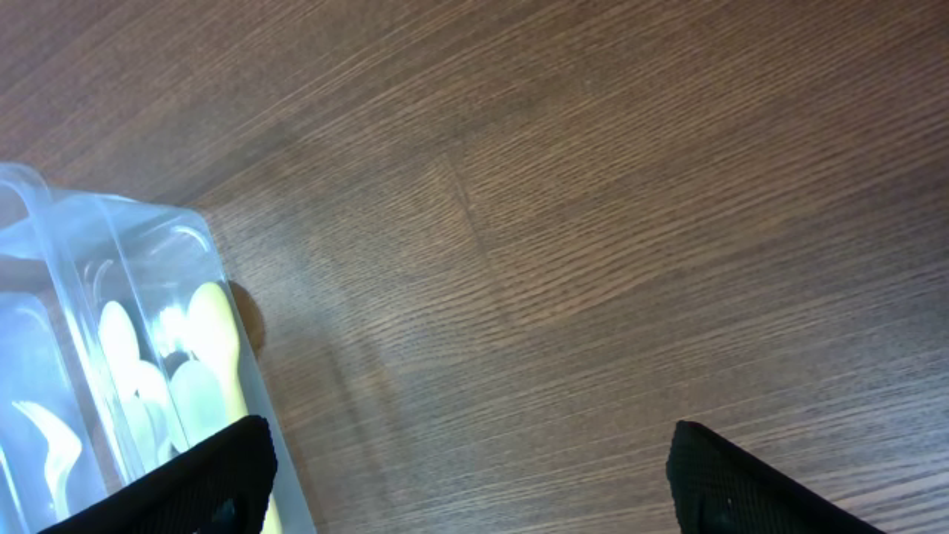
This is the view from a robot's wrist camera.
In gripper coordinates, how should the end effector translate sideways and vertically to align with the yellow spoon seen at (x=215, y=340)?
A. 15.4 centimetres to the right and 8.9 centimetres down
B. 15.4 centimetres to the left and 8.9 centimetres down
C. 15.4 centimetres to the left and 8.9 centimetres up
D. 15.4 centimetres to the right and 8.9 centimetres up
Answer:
B.
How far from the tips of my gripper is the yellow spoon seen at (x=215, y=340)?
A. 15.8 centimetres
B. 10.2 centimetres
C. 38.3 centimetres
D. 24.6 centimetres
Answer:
D.
